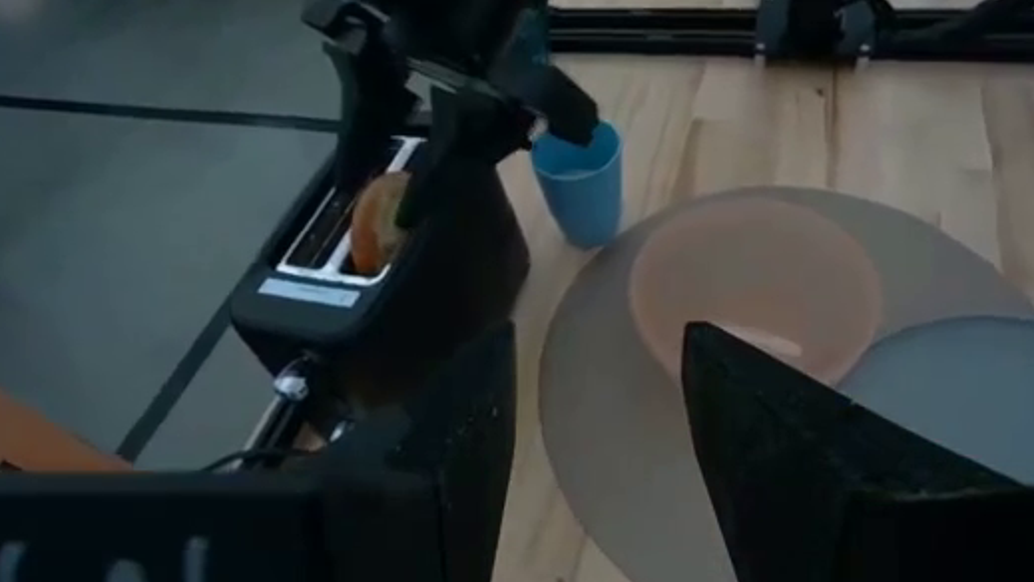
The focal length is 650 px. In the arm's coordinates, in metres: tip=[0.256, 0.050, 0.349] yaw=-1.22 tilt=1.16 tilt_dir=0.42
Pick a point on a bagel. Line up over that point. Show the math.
Bagel: pixel (379, 222)
Going straight down, the gripper lands: below the picture
Offset right in the picture ≈ -0.154 m
Offset up in the picture ≈ 0.253 m
Picture right, in the arm's axes = (cos(yaw), sin(yaw)) = (cos(-1.22), sin(-1.22)) = (0.344, -0.939)
Picture up, in the arm's axes = (-sin(yaw), cos(yaw)) = (0.939, 0.344)
Move = offset right × picture right + offset up × picture up = -0.154 × (0.344, -0.939) + 0.253 × (0.939, 0.344) = (0.185, 0.232) m
Goal = tip + move = (0.256, 0.050) + (0.185, 0.232) = (0.441, 0.282) m
Distance to move = √(0.185² + 0.232²) = 0.297 m
Already lined up (within 0.02 m)? 0.297 ≥ 0.02, so no
